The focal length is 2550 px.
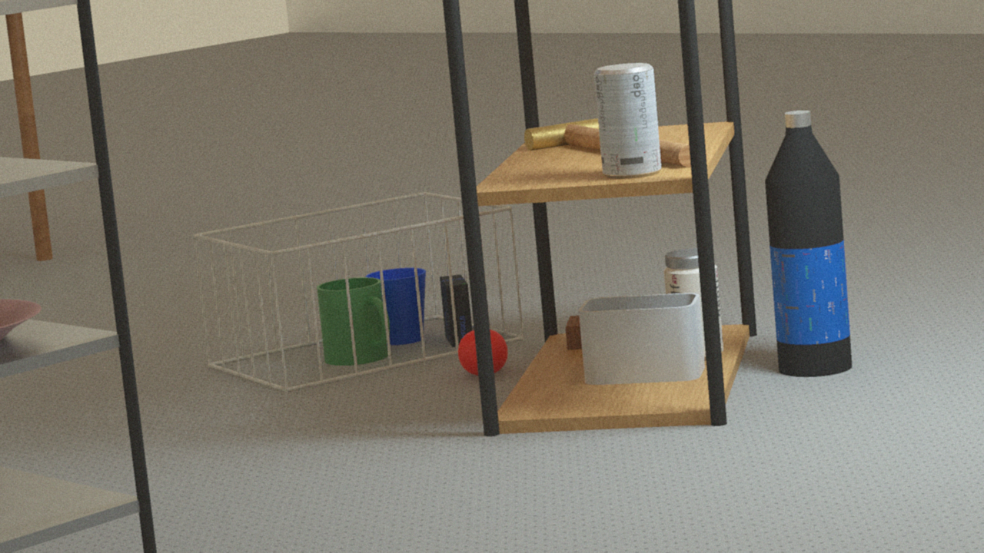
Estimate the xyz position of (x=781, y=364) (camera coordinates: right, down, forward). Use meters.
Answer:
(0.346, 0.105, 3.049)

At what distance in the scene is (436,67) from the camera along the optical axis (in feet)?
22.744

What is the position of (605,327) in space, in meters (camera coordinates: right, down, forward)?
(0.134, 0.060, 3.001)

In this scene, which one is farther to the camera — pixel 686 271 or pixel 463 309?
pixel 463 309

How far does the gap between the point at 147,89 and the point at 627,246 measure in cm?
332.6

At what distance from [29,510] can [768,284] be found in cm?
164.4

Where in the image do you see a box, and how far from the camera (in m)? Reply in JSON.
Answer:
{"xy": [459, 306], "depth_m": 3.363}

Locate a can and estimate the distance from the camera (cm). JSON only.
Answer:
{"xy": [627, 120], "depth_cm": 282.2}

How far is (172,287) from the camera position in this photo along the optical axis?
399.9 cm

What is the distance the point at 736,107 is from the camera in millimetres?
3213

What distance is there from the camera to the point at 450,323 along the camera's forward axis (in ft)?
11.042

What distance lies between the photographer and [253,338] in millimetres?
3551

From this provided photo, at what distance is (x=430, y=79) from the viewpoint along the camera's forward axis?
663.9 cm

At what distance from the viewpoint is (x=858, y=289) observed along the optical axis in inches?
137.61

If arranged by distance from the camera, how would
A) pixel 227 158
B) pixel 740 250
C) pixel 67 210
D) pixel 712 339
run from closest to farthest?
pixel 712 339 < pixel 740 250 < pixel 67 210 < pixel 227 158

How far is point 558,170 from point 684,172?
0.170 meters

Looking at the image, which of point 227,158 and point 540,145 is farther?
point 227,158

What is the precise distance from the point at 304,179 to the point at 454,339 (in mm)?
1728

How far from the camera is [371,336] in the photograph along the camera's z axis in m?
3.321
